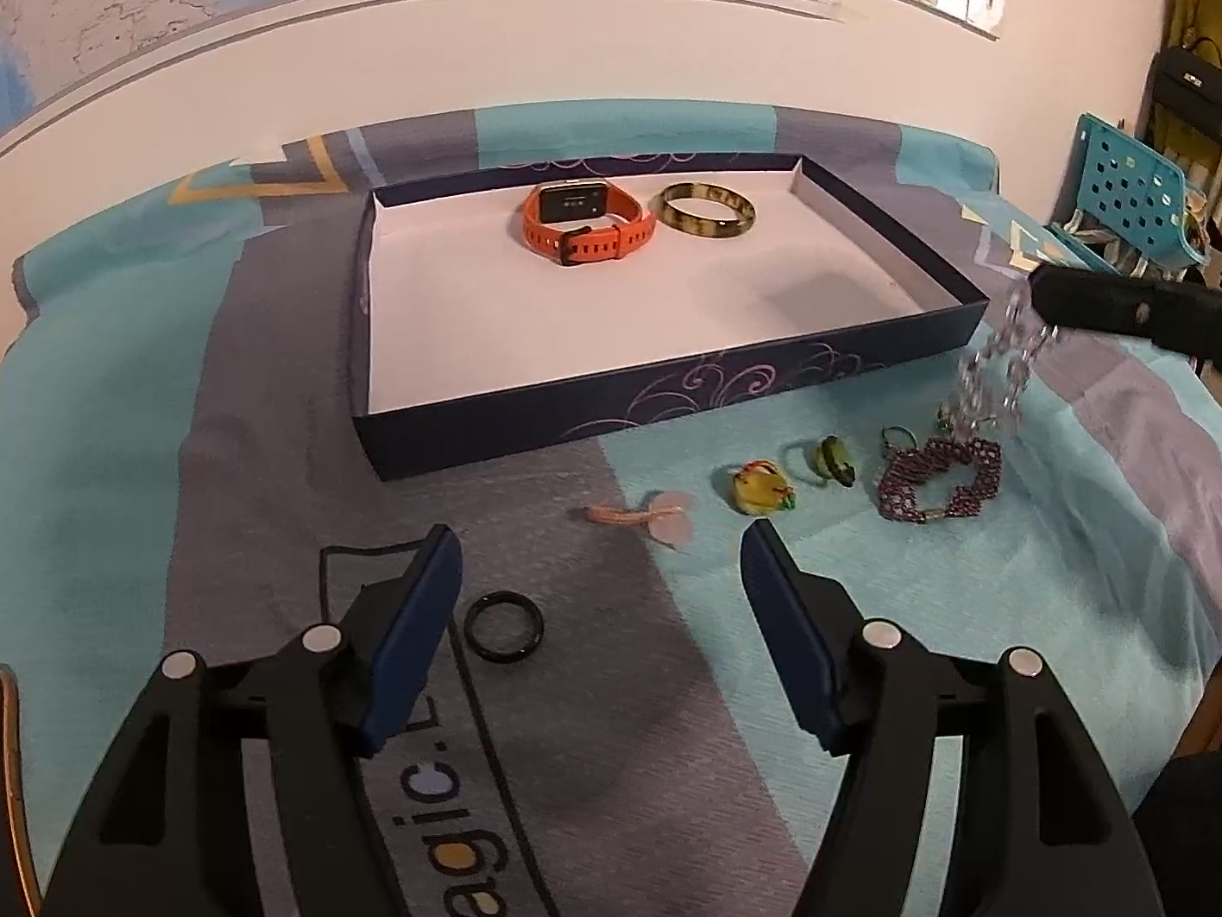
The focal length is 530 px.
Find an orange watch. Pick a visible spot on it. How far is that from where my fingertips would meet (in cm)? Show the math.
Where the fingertips would meet: pixel (598, 533), depth ≈ 13.1 cm
Orange watch: pixel (563, 203), depth ≈ 29.0 cm
Ahead = object depth - fingertip depth = 29.0 - 13.1 = 15.9 cm
Right of the fingertips ≈ -2.0 cm
Down from the fingertips ≈ -14.5 cm
Distance = sqrt(ahead^2 + right^2 + down^2) = sqrt(15.9^2 + (-2.0)^2 + (-14.5)^2) = 21.6 cm
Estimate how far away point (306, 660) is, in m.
0.066
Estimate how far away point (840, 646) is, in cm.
7.3
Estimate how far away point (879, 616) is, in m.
0.142
